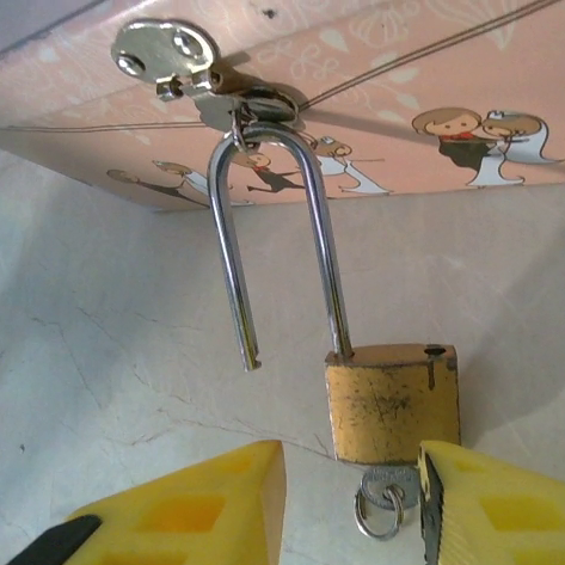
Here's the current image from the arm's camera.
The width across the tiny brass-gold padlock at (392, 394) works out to 3.0 cm.
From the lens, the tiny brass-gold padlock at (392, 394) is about 10.5 cm away.
